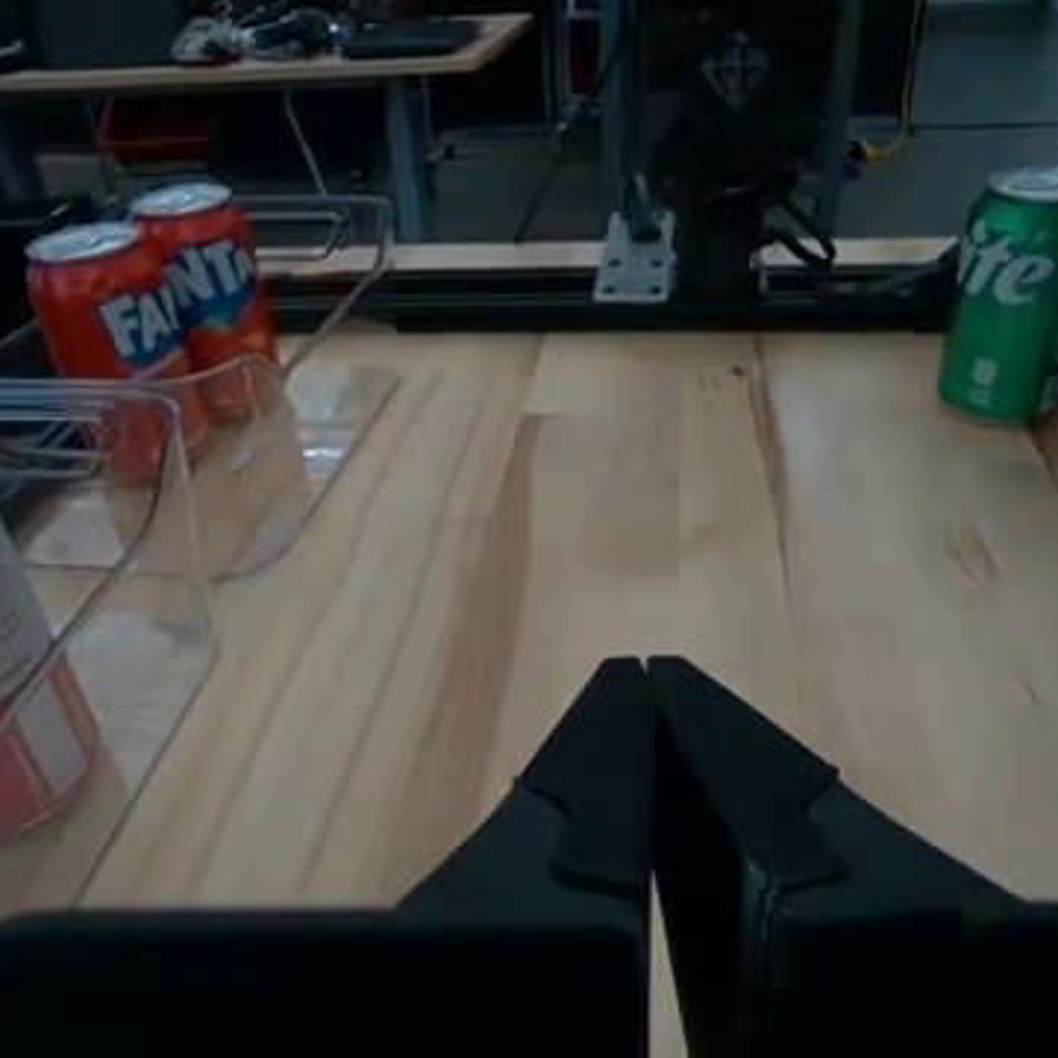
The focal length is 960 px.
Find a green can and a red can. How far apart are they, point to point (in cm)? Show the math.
Green can: at (1038, 218), depth ≈ 45.5 cm
Red can: at (195, 224), depth ≈ 51.1 cm
Difference across the image ≈ 42.6 cm
Depth difference = 51.1 - 45.5 = 5.6 cm
Straight-line distance = √(difference across the image² + depth difference²) = √(42.6² + 5.6²) = 43.0 cm
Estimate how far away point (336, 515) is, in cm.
48.3
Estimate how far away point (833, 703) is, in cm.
35.9
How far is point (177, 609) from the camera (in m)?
0.427
